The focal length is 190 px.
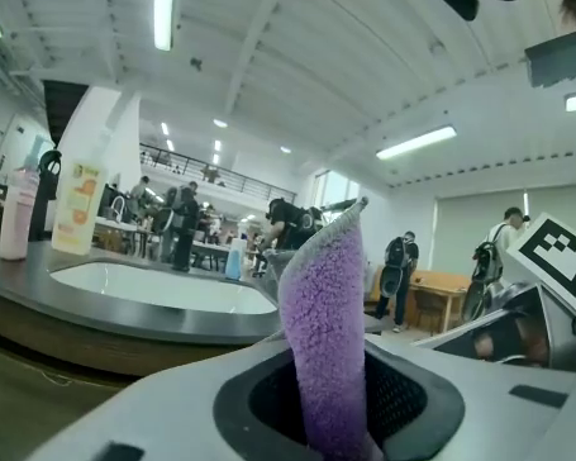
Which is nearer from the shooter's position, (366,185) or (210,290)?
(210,290)

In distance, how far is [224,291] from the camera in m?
0.539

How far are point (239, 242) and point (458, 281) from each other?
135.54 inches

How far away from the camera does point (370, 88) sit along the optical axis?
6.161 ft

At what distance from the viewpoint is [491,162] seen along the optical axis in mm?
2028

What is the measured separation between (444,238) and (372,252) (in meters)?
1.732

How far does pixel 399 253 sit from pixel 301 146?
2.507 m

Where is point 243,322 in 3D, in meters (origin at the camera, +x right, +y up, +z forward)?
(-0.069, -0.134, 0.270)

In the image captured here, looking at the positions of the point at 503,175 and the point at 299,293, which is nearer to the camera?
the point at 299,293

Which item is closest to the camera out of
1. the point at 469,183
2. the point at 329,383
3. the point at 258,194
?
the point at 329,383

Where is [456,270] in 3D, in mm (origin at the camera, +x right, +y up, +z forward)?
(3027, -724, 2599)

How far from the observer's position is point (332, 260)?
2.73 inches

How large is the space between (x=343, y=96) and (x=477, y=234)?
128.03 inches

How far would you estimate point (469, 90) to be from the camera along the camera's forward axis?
1235 millimetres

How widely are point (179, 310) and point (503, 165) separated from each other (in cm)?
431.5

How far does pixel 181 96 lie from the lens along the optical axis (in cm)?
257.0

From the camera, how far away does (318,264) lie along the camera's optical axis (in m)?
0.069

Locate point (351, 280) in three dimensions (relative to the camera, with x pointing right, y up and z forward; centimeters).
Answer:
(2.3, -1.9, 6.8)

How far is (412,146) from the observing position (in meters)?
2.138

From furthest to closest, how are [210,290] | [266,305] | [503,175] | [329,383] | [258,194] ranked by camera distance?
[258,194] → [503,175] → [210,290] → [266,305] → [329,383]

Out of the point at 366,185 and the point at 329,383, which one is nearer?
the point at 329,383

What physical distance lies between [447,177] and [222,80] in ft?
14.233

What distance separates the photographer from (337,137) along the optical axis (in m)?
3.074
